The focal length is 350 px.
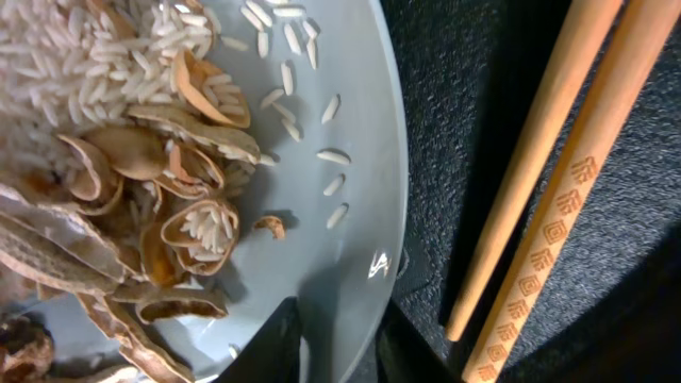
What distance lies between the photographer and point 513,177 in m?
0.080

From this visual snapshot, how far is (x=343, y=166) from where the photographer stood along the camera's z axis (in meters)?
0.082

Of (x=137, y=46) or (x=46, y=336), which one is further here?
(x=46, y=336)

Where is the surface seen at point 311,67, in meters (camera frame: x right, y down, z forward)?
(-0.007, -0.028, 0.077)

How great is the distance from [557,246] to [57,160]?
11.5 centimetres

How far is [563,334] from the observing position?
0.307ft

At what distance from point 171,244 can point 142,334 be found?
0.037 metres

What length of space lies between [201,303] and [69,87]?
0.059m

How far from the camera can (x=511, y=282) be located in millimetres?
88

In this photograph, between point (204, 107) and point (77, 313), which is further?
point (77, 313)

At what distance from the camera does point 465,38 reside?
3.02 inches

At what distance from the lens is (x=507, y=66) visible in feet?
0.253

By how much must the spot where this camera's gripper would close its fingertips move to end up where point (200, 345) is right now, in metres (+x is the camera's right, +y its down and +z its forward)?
(-0.041, 0.012, 0.007)

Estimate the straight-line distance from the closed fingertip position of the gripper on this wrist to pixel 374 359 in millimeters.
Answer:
20

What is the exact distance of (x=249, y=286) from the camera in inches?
3.70

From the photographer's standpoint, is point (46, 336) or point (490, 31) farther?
point (46, 336)

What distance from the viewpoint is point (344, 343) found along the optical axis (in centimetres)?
8.8

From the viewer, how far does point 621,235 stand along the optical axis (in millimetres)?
83

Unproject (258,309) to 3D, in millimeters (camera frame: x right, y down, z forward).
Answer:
(-23, 32, 96)

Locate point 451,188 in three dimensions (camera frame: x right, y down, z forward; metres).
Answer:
(0.028, -0.001, 0.086)

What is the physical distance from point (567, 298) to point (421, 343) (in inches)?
1.96

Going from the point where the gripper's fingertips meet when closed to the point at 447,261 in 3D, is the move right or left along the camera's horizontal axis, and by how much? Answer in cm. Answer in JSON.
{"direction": "right", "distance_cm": 2.9}

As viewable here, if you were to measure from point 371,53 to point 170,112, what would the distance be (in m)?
0.045
